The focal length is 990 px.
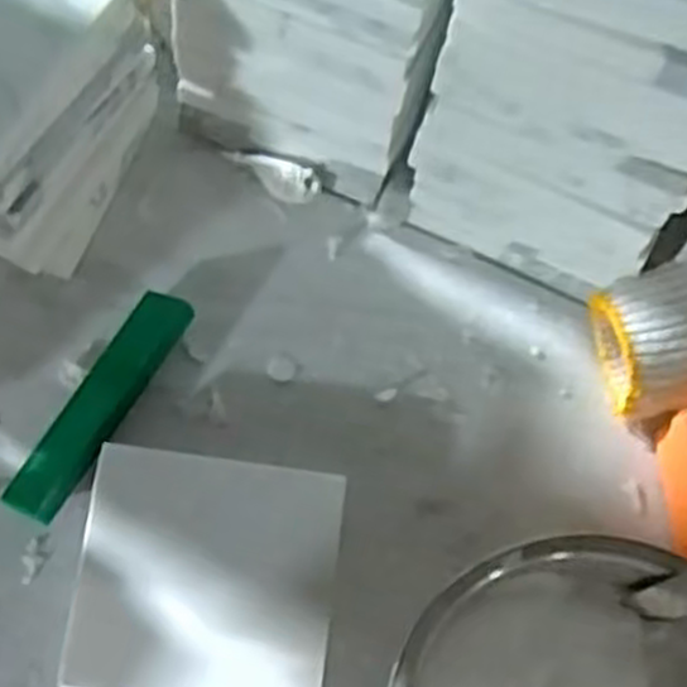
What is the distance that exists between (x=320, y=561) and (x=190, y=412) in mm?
89

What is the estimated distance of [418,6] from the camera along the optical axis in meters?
0.37

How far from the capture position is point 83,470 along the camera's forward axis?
0.40 metres

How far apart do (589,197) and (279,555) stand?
18.2 cm

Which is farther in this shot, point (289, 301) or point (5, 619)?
point (289, 301)

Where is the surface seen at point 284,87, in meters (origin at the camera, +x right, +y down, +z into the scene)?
(-0.027, -0.104, 0.444)

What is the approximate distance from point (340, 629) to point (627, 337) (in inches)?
6.43

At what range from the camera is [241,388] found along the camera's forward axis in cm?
43.3

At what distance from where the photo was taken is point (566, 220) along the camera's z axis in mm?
431

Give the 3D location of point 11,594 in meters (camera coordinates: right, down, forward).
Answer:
(-0.136, 0.102, 0.385)

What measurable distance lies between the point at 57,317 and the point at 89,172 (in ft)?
0.21

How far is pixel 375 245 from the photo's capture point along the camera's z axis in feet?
1.55

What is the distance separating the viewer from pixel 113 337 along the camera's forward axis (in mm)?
433

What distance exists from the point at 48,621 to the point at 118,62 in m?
0.23

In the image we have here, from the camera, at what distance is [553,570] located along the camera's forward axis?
0.38 m

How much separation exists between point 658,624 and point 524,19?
21.8cm

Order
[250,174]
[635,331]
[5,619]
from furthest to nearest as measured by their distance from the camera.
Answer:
[250,174] > [635,331] > [5,619]

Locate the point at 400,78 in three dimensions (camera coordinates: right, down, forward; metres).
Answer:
(0.019, -0.096, 0.407)

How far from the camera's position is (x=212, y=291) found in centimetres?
45.3

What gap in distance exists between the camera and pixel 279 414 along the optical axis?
1.411ft

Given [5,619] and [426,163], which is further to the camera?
[426,163]

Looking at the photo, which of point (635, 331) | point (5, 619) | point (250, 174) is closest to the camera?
point (5, 619)
